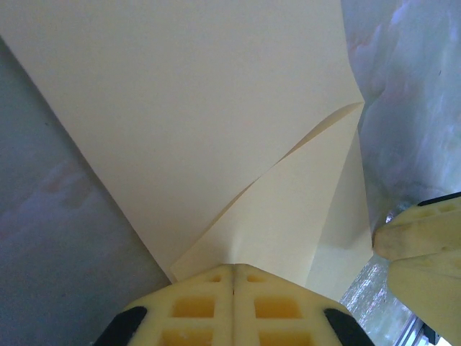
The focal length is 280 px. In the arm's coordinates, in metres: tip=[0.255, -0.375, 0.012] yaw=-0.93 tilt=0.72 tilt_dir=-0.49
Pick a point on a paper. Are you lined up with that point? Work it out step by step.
Paper: pixel (181, 99)
Going straight down, the gripper lands at: (233, 261)
Offset right in the picture ~ -0.018 m
Offset up in the picture ~ 0.052 m
Picture right, in the arm's axes = (cos(yaw), sin(yaw)) = (cos(-0.93), sin(-0.93)) = (0.598, -0.802)
Picture up, in the arm's axes = (-sin(yaw), cos(yaw)) = (0.802, 0.598)
Move = offset right * picture right + offset up * picture up = -0.018 * (0.598, -0.802) + 0.052 * (0.802, 0.598) = (0.031, 0.046) m
New position = tip + move = (0.255, -0.375) + (0.031, 0.046) = (0.286, -0.329) m
Distance to move = sqrt(0.031**2 + 0.046**2) = 0.055 m
Lined up (within 0.02 m)? 0.055 >= 0.02, so no
